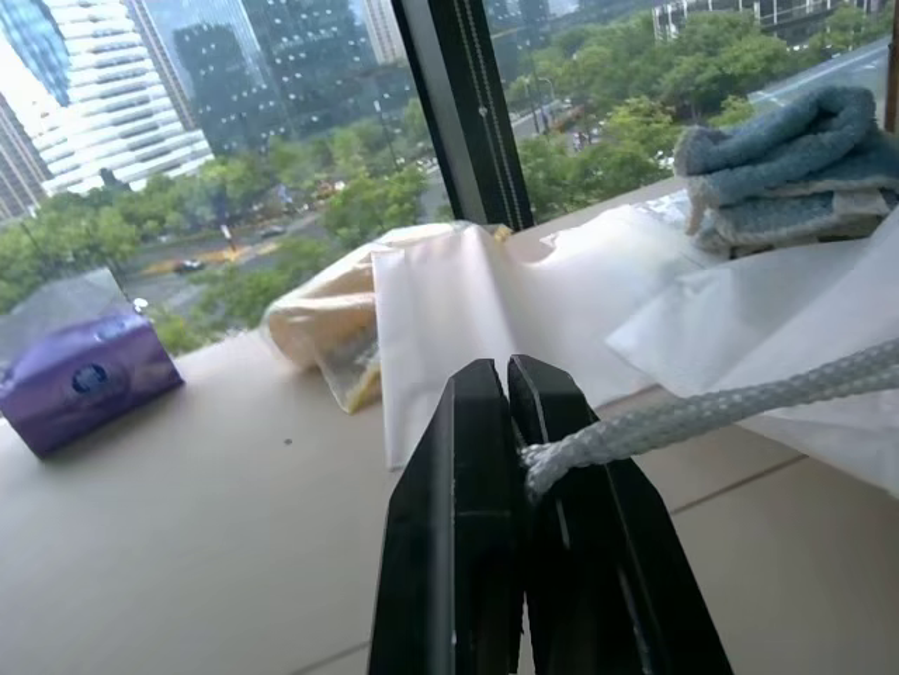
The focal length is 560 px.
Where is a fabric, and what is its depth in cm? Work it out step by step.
Position in the image: (809, 168)
Edges: (781, 108), (795, 238)
Span in the image = sqrt((795 - 781)**2 + (238 - 108)**2) = 131 px
Actual span ~ 8.5 cm
Depth = focal length * actual span / span in the image = 560 * 8.5 / 131 = 36.3 cm
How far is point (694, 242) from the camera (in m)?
0.390
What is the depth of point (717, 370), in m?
0.275
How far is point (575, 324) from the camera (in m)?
0.365
